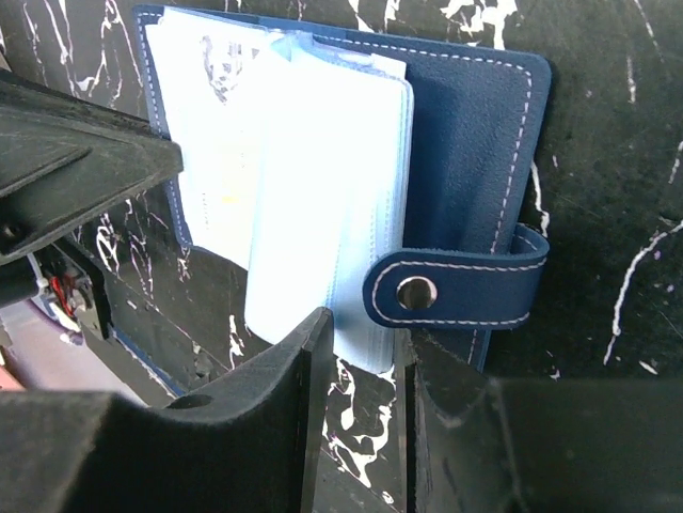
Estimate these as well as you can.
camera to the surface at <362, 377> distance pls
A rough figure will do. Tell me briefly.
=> Depth: 19 centimeters.
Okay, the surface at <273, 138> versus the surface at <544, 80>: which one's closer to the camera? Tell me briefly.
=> Pretty sure it's the surface at <544, 80>.
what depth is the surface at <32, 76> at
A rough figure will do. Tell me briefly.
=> It's 30 centimeters away.
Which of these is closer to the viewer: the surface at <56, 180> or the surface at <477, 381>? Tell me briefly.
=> It's the surface at <477, 381>.
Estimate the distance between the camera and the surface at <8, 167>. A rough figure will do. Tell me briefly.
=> 19 centimeters.
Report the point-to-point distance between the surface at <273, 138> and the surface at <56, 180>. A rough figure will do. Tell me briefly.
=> About 11 centimeters apart.
